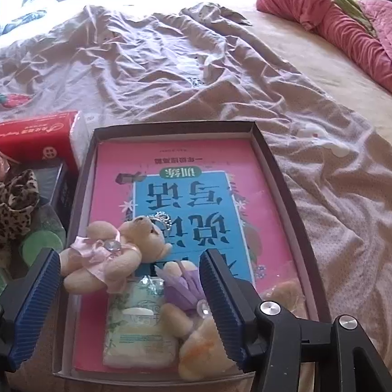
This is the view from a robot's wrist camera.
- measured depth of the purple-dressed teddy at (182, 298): 0.199 m
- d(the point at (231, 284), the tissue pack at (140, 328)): 0.132 m
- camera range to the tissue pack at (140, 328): 0.196 m
